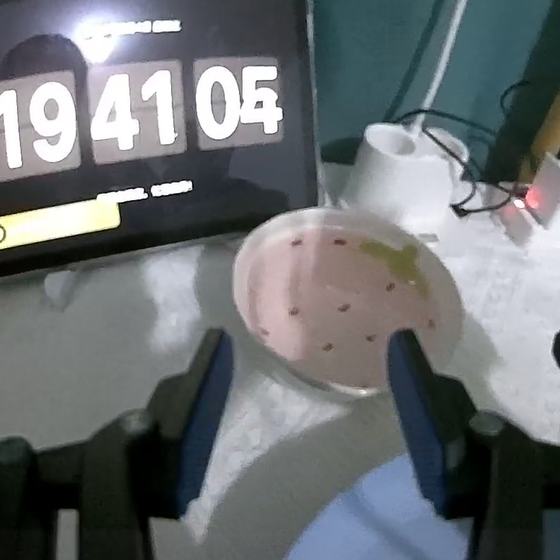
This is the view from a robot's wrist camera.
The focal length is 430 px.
Query: At what distance from the camera does the pink speckled bowl appear?
[A] 0.085 meters [B] 0.268 meters [C] 0.476 meters [D] 0.151 meters
Result: B
Query: Measure the width of the pink speckled bowl from the image.
[A] 0.183 meters [B] 0.114 meters
Result: B
